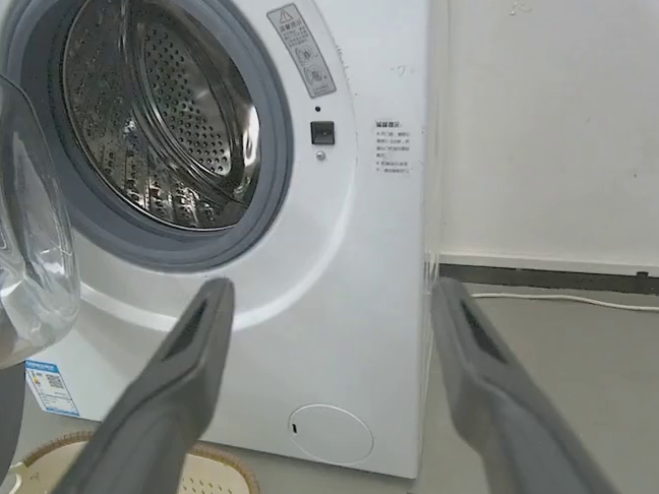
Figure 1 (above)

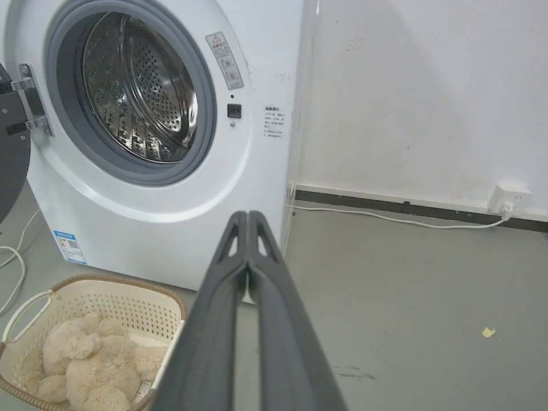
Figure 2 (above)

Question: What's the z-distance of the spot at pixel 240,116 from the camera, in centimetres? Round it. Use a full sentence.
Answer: The spot at pixel 240,116 sits 45 cm from the camera.

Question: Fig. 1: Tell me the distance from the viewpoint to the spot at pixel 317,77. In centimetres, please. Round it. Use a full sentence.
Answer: Looking through the camera, the spot at pixel 317,77 is about 45 cm away.

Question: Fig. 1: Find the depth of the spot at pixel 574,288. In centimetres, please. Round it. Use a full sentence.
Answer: The z-distance from the camera to the spot at pixel 574,288 is 104 cm.

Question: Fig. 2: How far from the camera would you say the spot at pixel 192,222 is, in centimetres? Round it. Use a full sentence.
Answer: From where the picture was taken, the spot at pixel 192,222 is about 57 cm away.

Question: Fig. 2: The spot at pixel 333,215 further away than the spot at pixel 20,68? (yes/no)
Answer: yes

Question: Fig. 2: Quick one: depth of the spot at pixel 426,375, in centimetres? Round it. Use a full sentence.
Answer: The spot at pixel 426,375 lies at roughly 61 cm from the camera.

